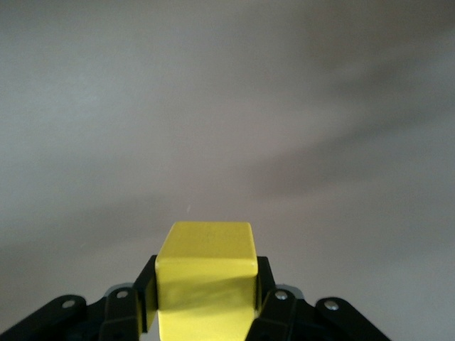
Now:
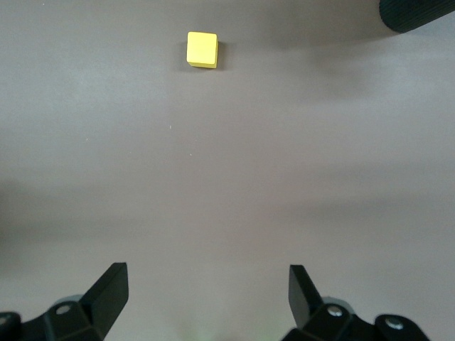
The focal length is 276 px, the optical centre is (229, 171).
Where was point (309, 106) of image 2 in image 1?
[382, 140]
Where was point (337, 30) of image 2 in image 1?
[414, 20]
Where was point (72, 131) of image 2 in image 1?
[61, 239]
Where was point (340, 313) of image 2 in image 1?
on the gripper
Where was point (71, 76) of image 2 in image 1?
[38, 171]
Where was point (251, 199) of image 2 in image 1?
[316, 273]
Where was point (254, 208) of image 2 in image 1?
[321, 282]
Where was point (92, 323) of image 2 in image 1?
on the gripper
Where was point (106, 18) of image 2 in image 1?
[61, 82]
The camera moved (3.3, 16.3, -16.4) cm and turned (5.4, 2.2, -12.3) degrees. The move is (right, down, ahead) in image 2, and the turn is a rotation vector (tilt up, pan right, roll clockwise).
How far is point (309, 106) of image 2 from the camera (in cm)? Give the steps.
Match in image 1: (382, 140)
Lens distortion: small
With the camera's turn undone = (382, 140) rotated by (-5.4, -2.2, 12.3) degrees = (369, 198)
Disparity in y = 198 - 106 = 92 px
Pixels from centre = 198 - 171 = 27 px
Depth = (focal length * move down - pixels from centre * move ahead) / disparity = (276 * 16.3 - 27 * (-16.4)) / 92 = (4498.8 - (-442.8)) / 92 = 4941.6 / 92 = 53.7 cm
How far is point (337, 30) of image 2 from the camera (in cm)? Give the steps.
Match in image 1: (414, 20)
Lens distortion: small
With the camera's turn undone = (414, 20) rotated by (-5.4, -2.2, 12.3) degrees = (416, 94)
Disparity in x = 416 - 337 = 79 px
Pixels from centre = 416 - 229 = 187 px
Depth = (focal length * move right - pixels from centre * move ahead) / disparity = (276 * 3.3 - 187 * (-16.4)) / 79 = (910.8 - (-3066.8)) / 79 = 3977.6 / 79 = 50.3 cm
